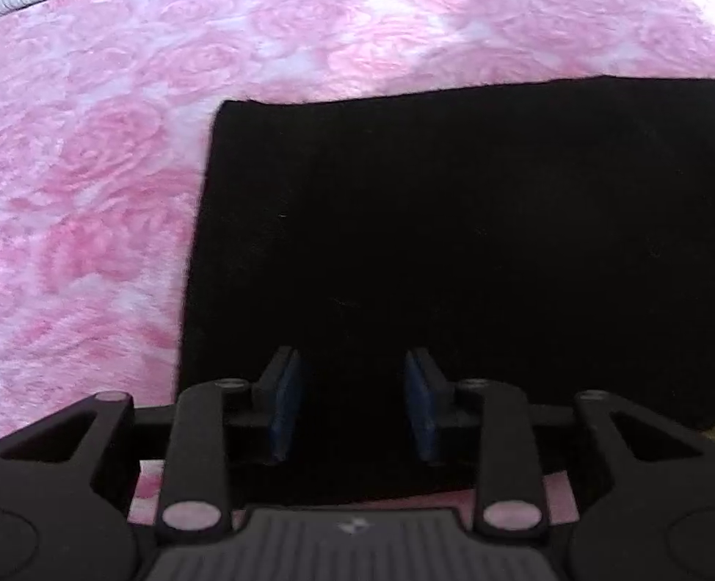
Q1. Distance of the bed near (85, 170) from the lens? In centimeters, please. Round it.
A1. 34

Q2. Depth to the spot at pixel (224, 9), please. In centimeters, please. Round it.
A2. 50

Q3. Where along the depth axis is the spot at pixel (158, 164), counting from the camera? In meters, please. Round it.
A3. 0.33

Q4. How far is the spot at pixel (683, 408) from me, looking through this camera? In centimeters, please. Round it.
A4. 18

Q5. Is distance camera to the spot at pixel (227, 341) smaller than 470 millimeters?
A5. yes

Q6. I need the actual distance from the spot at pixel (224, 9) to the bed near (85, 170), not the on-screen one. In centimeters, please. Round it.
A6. 27

